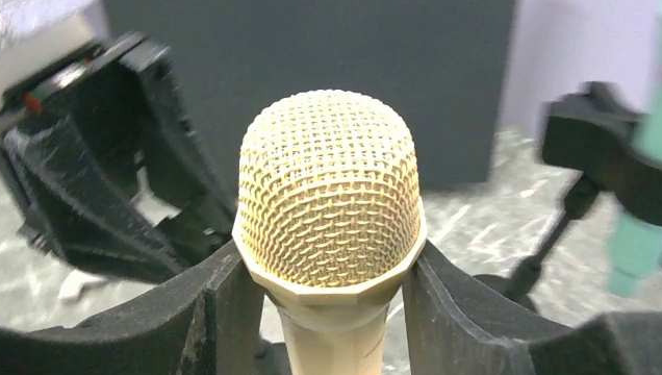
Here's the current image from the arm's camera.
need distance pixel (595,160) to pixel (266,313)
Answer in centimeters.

The 3D distance between pixel (595,160) and pixel (266,313) comes to 38.4cm.

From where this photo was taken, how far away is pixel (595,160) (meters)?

Along the camera's viewing axis, pixel (595,160) is 0.255m out.

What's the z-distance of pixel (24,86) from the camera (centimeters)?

The distance from the camera to pixel (24,86) is 19.5cm.

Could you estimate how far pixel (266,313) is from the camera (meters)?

From the lens, pixel (266,313) is about 0.522m away.

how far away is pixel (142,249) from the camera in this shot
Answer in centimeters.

Looking through the camera, pixel (142,249) is about 20.9cm away.

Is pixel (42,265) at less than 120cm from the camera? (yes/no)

yes

